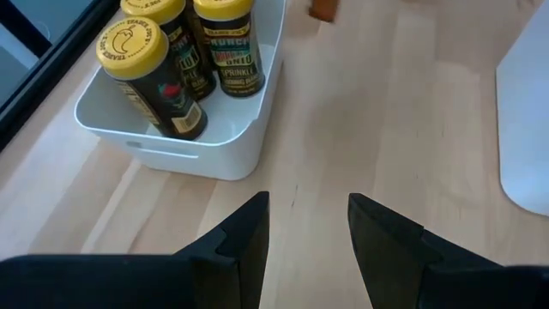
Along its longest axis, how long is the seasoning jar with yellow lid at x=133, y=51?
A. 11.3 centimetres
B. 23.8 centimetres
A
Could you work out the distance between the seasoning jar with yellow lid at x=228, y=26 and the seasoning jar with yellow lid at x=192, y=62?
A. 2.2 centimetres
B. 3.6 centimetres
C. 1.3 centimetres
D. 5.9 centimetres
D
